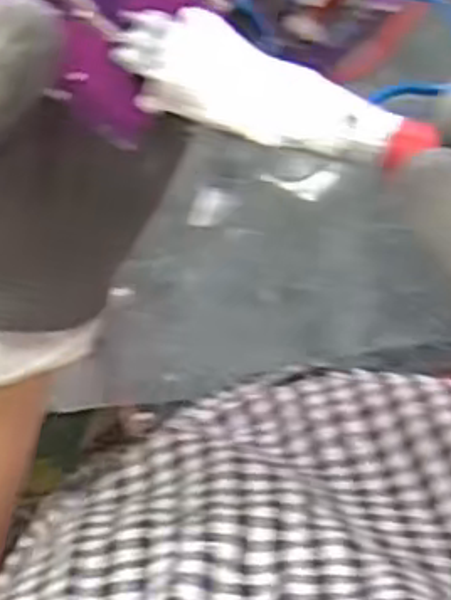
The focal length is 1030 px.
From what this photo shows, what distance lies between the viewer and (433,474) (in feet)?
1.025

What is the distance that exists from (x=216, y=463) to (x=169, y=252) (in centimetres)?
24.5

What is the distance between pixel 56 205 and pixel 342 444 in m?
0.122

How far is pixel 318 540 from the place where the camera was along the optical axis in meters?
0.272

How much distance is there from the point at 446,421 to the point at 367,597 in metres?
0.098

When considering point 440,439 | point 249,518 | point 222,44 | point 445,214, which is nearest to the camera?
point 445,214

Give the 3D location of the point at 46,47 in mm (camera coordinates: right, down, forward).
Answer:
(-42, -59, 236)

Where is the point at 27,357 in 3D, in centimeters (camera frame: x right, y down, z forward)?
(-5.8, 1.7, 30.4)

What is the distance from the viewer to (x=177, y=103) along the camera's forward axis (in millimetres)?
253

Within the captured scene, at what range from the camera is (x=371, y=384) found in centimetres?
35.6

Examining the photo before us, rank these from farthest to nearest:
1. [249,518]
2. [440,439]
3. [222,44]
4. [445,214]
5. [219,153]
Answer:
1. [219,153]
2. [440,439]
3. [249,518]
4. [222,44]
5. [445,214]

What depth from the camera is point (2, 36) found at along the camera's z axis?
0.231m

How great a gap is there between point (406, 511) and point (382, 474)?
0.072 ft

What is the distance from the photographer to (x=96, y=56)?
0.251 metres

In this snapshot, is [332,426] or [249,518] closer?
[249,518]

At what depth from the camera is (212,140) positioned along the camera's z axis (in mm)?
525

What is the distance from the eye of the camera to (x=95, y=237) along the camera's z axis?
0.304m

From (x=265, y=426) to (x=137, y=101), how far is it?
5.66 inches

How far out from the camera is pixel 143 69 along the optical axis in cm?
25.1

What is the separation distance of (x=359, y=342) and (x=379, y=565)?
304mm

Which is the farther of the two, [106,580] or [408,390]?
[408,390]

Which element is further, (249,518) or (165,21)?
(249,518)

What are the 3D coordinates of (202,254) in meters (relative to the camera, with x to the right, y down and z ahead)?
(-0.012, -0.024, 0.547)
